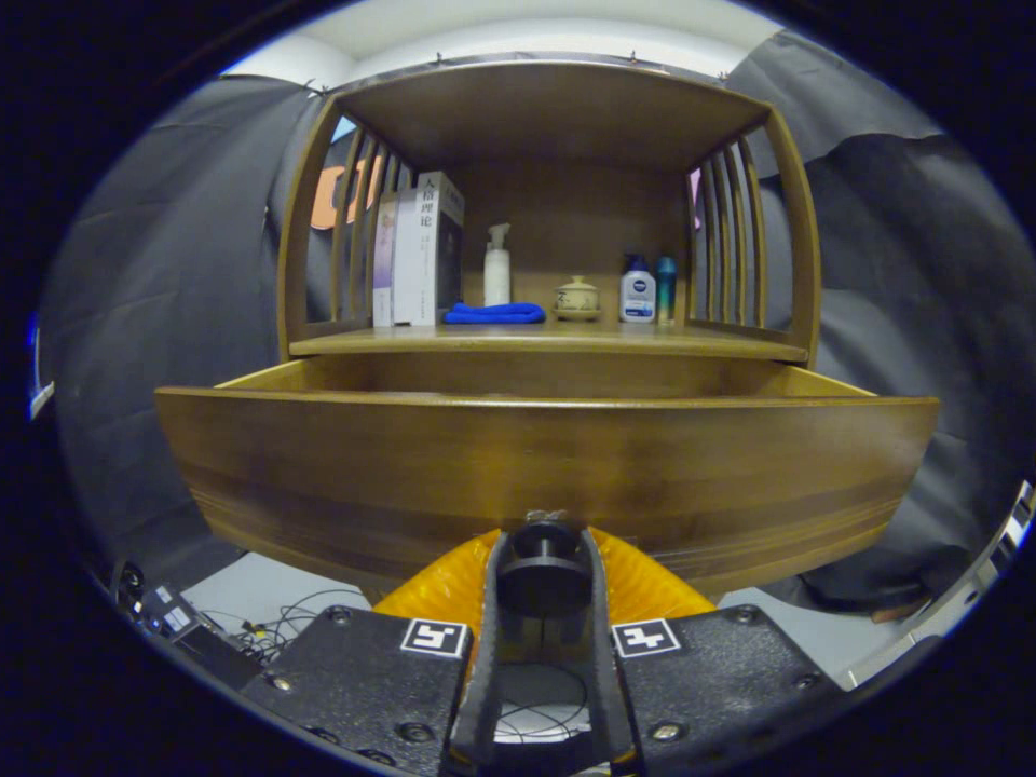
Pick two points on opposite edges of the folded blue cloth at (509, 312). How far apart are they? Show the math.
Physical size ≈ 14.0 cm
Opposite edges: (446, 314), (545, 312)
Size in pixels = √((545 - 446)² + (314 - 312)²) = 99 px
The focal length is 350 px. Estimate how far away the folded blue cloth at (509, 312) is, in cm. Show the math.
Distance from the camera = focal length × physical size / size in pixels = 350 × 14.0 / 99 = 49.5 cm
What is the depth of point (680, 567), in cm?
14.7
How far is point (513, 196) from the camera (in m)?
0.54
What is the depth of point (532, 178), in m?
0.53
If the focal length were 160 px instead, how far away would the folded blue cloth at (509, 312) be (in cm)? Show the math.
Distance from the camera = focal length × physical size / size in pixels = 160 × 14.0 / 99 = 22.6 cm
